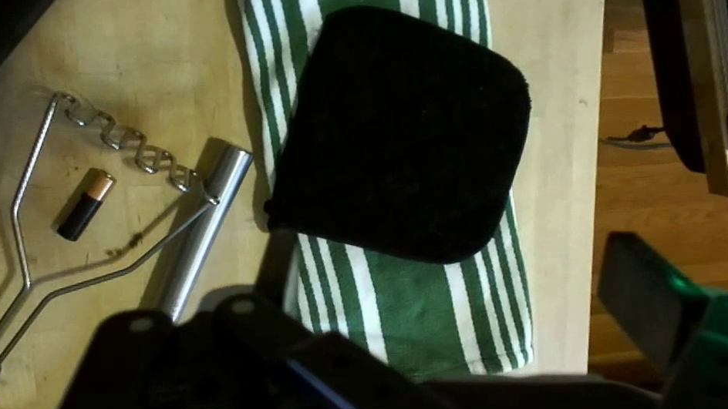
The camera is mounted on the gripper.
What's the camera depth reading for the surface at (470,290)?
approx. 423 mm
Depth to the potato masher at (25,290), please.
approx. 366 mm
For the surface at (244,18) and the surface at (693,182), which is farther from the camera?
the surface at (693,182)
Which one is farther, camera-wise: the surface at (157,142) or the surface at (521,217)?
the surface at (521,217)
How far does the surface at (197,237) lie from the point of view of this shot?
approx. 372 mm
